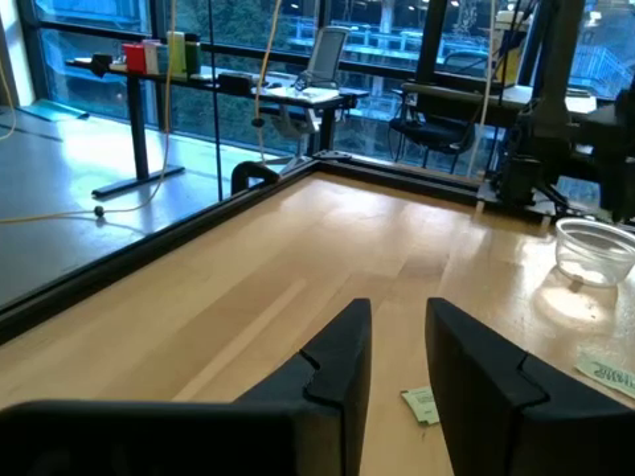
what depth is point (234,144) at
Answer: It's roughly 3.38 meters from the lens.
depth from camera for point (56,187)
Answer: Somewhere near 2.71 meters.
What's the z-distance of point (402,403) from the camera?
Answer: 0.31 meters.
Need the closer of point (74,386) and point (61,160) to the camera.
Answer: Should be point (74,386).
